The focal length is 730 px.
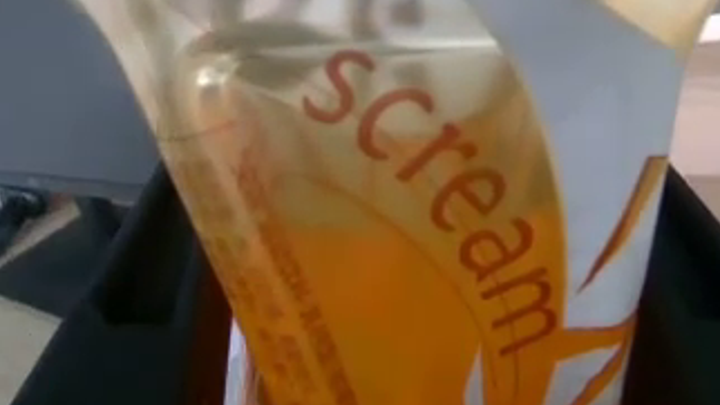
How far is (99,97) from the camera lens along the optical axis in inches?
25.24

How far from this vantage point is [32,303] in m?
0.76

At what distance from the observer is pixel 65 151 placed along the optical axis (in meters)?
0.71

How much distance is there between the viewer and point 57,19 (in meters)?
0.65

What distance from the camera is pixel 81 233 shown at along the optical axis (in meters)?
0.87

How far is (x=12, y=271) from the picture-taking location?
835mm

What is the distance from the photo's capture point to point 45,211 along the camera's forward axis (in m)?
1.00

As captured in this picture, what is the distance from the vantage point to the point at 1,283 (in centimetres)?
82.1
